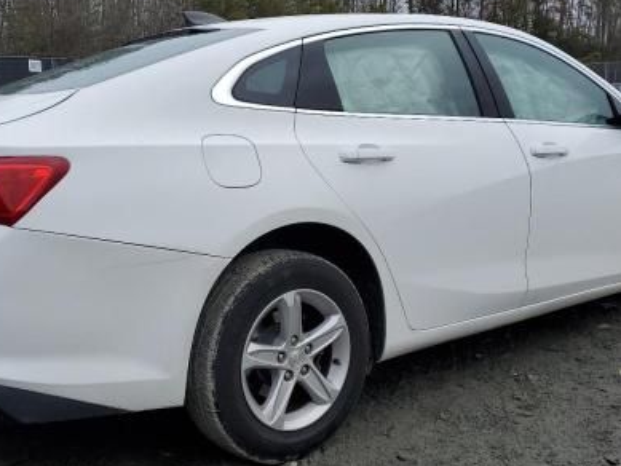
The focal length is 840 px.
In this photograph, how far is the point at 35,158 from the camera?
7.60 ft

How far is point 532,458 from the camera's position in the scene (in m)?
2.93

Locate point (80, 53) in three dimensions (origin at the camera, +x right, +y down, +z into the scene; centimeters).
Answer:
(-873, -681, 3200)

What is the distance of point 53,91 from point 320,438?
1.47 meters

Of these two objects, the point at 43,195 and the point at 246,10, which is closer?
the point at 43,195

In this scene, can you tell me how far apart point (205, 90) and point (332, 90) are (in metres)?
0.55

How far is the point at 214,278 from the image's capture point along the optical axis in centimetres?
259

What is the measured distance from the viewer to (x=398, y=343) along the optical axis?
318 centimetres

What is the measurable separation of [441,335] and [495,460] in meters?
0.58

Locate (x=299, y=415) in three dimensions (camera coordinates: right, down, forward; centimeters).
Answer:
(-4, 63, 291)

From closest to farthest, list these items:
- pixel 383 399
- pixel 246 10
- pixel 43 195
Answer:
pixel 43 195 < pixel 383 399 < pixel 246 10

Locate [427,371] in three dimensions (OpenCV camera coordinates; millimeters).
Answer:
(524, 622, 3806)

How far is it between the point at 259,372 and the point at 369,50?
135cm

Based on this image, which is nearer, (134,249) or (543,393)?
(134,249)

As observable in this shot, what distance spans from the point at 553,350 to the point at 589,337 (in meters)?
0.30

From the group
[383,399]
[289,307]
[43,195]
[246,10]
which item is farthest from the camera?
[246,10]

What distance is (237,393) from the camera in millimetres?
2646

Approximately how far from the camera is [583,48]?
71747mm

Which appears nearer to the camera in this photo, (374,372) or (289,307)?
(289,307)

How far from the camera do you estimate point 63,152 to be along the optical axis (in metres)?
2.36

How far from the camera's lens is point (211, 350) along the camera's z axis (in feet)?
8.49

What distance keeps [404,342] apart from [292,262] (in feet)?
2.21

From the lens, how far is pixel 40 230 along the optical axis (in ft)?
7.43
